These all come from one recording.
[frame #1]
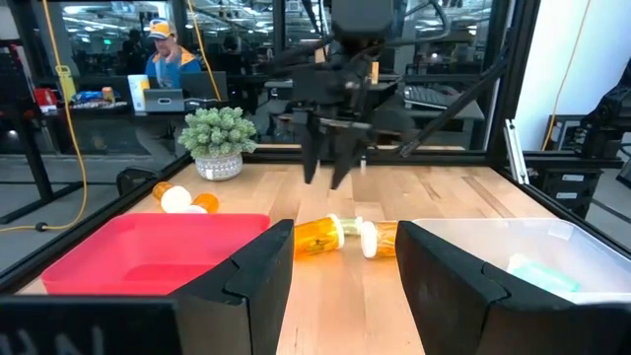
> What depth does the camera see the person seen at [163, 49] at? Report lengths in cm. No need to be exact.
~213 centimeters.
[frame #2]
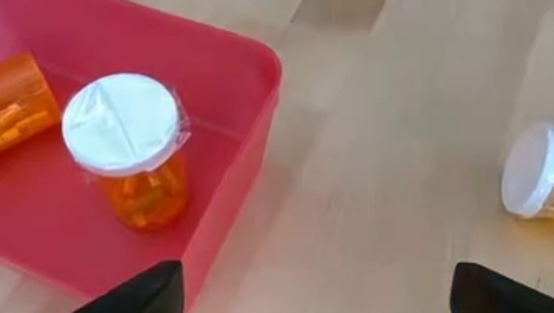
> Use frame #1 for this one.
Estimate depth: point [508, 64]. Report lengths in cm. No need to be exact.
~67 centimeters.
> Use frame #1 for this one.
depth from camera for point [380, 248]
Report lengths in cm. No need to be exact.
~39 centimeters.
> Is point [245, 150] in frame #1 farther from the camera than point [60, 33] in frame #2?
Yes.
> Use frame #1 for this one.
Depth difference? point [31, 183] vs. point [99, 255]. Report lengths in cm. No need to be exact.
~250 centimeters.
